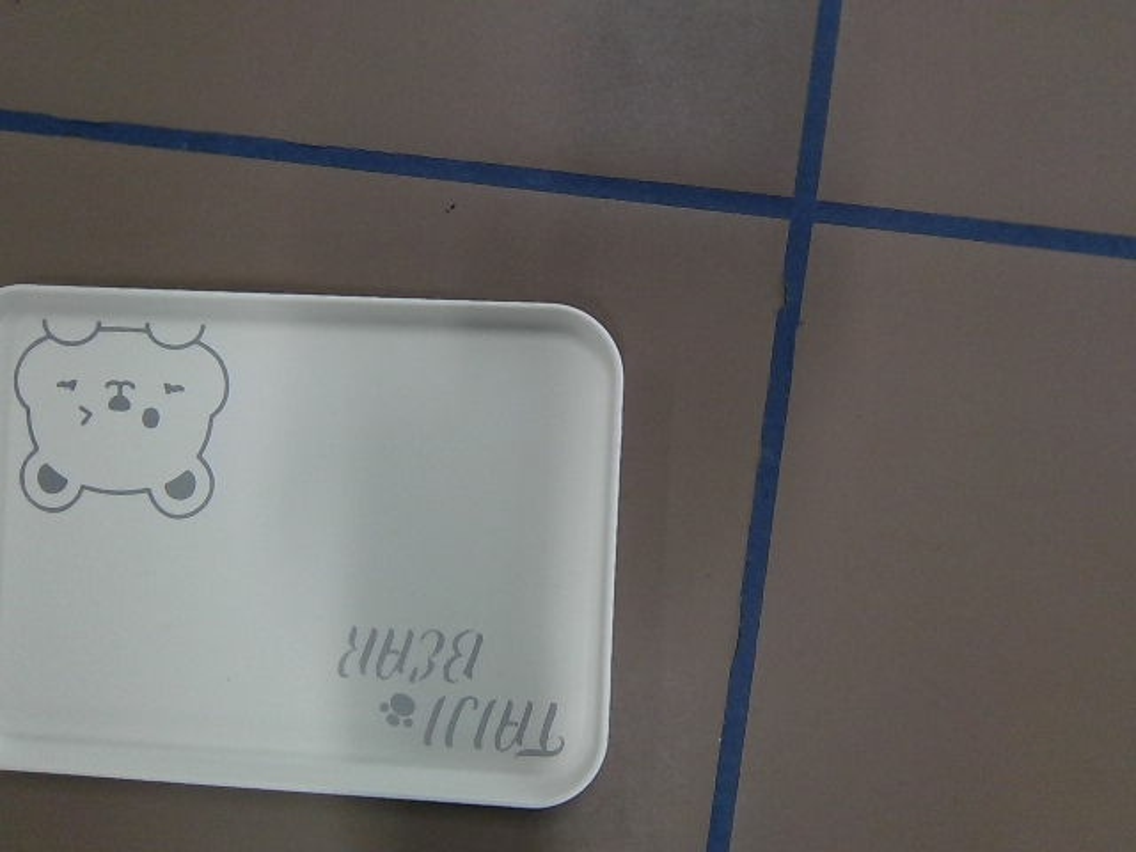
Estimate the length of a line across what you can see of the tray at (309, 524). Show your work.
Actual size ~ 22.6 cm
Edge pixels: (295, 789), (312, 296)
Apparent size = sqrt((312 - 295)**2 + (789 - 296)**2) = 493 px
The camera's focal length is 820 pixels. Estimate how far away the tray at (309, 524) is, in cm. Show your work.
Distance from the camera = focal length * actual size / apparent size = 820 * 22.6 / 493 = 37.6 cm
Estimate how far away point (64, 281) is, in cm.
38.9
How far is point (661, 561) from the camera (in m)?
0.372
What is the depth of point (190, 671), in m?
0.381
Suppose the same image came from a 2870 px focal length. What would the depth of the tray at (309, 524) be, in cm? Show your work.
Distance from the camera = focal length * actual size / apparent size = 2870 * 22.6 / 493 = 131.6 cm
